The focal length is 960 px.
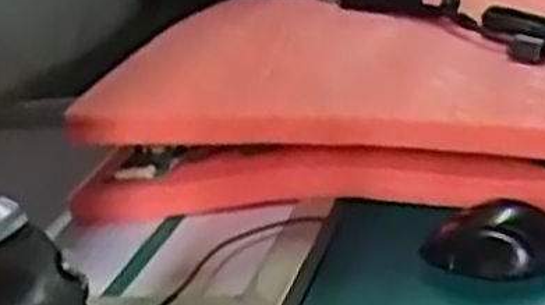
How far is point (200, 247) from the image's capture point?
736mm

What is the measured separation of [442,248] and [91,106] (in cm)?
29.0

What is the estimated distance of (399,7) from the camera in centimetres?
93.3

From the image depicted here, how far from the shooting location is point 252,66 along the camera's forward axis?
0.790 metres

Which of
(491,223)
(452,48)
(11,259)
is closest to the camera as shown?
(11,259)

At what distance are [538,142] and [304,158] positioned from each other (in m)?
0.176

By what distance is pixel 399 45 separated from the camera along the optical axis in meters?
0.791

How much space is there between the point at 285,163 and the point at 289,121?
4.1 centimetres

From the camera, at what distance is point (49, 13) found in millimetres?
1336

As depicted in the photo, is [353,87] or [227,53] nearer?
[353,87]

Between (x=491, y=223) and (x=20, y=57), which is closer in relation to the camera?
(x=491, y=223)

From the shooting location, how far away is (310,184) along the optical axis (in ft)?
2.403

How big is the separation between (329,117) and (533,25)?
23.1 centimetres

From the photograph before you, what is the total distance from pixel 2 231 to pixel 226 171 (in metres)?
0.313

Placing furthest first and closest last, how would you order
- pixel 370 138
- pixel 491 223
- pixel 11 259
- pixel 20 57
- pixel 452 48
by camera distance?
1. pixel 20 57
2. pixel 452 48
3. pixel 370 138
4. pixel 491 223
5. pixel 11 259

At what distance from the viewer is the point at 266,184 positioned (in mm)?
747

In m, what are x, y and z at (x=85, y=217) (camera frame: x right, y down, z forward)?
(-0.148, 0.053, 0.789)

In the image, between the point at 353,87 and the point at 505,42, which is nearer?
the point at 353,87

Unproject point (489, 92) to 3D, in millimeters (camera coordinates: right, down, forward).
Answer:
(162, -45, 706)

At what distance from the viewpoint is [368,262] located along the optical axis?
2.123ft

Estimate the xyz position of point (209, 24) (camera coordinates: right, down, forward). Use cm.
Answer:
(-5.6, -11.7, 90.1)

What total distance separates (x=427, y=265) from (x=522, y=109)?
0.139 metres

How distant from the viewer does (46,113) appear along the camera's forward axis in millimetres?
1091
